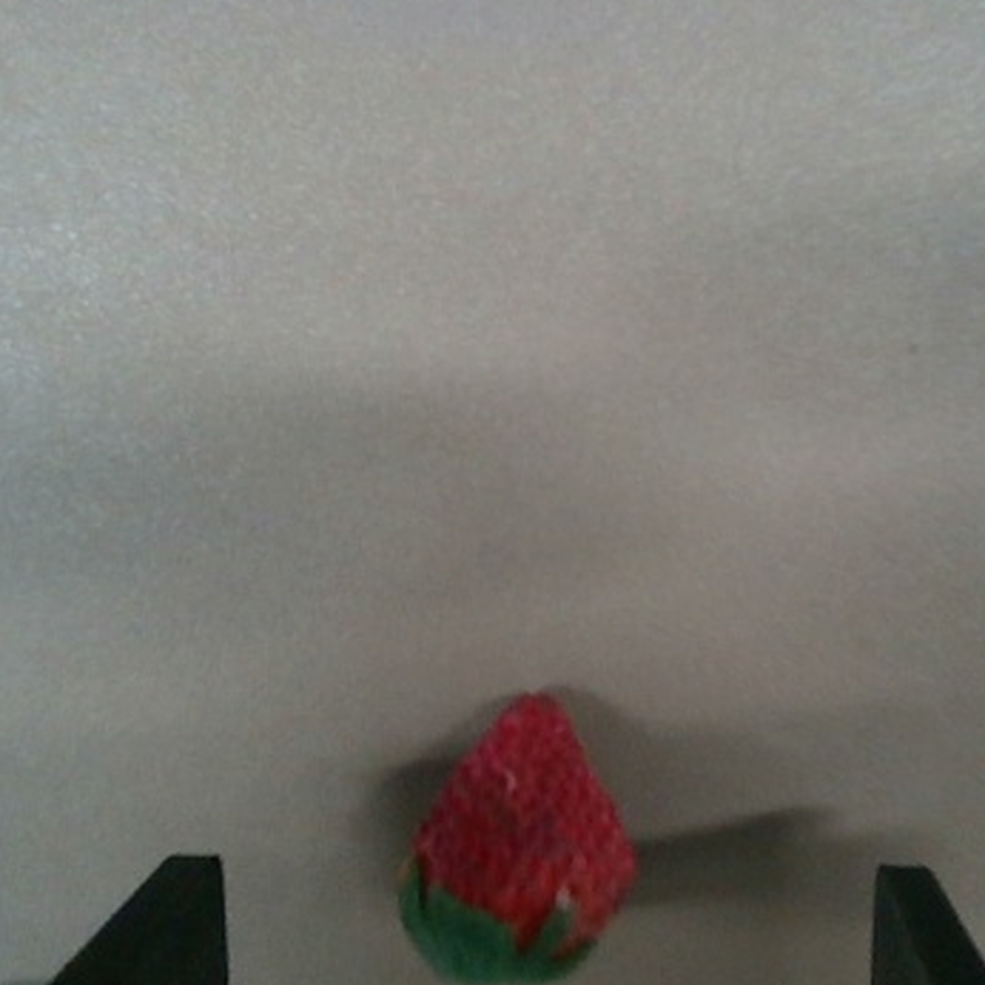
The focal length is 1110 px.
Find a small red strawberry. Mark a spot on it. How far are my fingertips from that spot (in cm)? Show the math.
Where the fingertips would meet: pixel (551, 933), depth ~ 16.4 cm
Small red strawberry: pixel (519, 872), depth ~ 14.8 cm
Forward = object depth - fingertip depth = 14.8 - 16.4 = -1.6 cm
Right of the fingertips ~ -0.3 cm
Down from the fingertips ~ -1.4 cm
Total distance = sqrt(forward**2 + right**2 + down**2) = sqrt((-1.6)**2 + (-0.3)**2 + (-1.4)**2) = 2.1 cm
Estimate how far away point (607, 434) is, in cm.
15.6
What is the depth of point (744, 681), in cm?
16.3
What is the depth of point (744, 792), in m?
0.167
